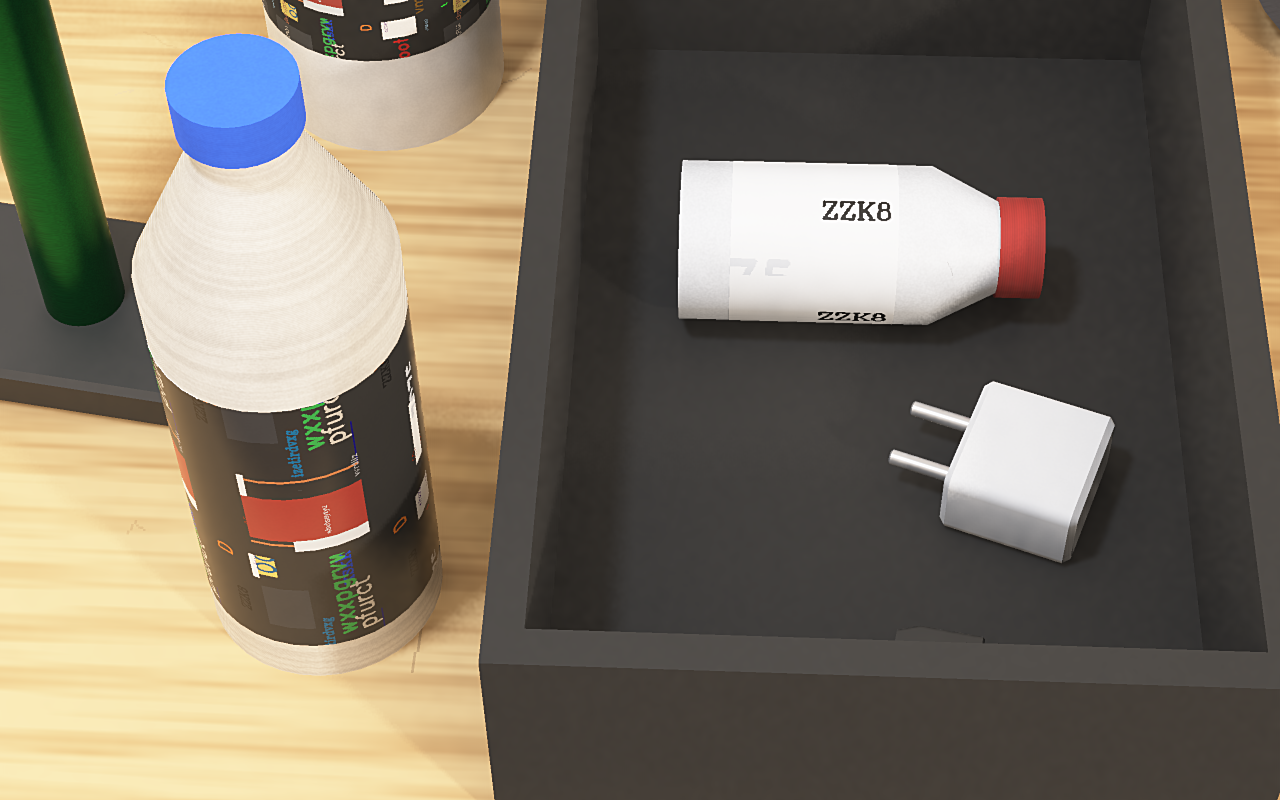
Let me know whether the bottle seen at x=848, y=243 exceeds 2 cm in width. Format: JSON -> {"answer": true}
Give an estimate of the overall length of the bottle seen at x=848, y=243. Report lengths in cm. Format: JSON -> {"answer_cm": 10.7}
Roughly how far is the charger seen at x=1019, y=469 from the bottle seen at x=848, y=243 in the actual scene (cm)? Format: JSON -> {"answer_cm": 8.4}
